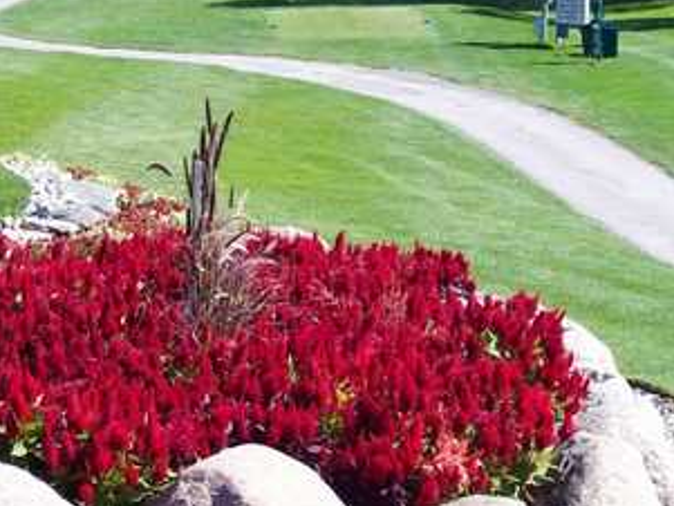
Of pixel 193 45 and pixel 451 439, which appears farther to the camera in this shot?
pixel 193 45

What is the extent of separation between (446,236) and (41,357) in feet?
39.3

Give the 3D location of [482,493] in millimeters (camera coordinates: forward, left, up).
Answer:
(9644, -784, -1303)

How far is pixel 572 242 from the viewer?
73.8 feet

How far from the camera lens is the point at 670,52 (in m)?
44.7

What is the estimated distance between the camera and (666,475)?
10382mm

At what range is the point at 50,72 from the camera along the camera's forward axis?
36.1 meters

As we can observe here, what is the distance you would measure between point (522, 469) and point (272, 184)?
15069 millimetres

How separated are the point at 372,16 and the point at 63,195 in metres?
33.7

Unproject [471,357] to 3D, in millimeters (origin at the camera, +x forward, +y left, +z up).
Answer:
(11176, -840, -653)

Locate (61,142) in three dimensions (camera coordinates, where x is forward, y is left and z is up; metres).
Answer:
(27.10, 4.26, 1.72)

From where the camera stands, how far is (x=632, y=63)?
140 ft

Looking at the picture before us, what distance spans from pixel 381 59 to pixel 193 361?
3360 centimetres

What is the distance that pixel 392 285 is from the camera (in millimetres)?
12360

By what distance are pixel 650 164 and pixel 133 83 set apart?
11.0 meters

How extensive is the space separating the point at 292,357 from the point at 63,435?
1.95 m

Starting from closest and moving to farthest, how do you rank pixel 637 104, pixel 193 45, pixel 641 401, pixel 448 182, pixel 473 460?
pixel 473 460 < pixel 641 401 < pixel 448 182 < pixel 637 104 < pixel 193 45

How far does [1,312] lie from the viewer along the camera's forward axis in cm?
1122

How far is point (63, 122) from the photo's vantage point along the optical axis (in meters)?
29.4

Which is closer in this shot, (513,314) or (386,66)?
(513,314)

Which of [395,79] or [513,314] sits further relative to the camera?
[395,79]

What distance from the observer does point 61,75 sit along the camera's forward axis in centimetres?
3590

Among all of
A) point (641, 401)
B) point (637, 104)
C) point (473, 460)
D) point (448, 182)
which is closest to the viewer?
point (473, 460)
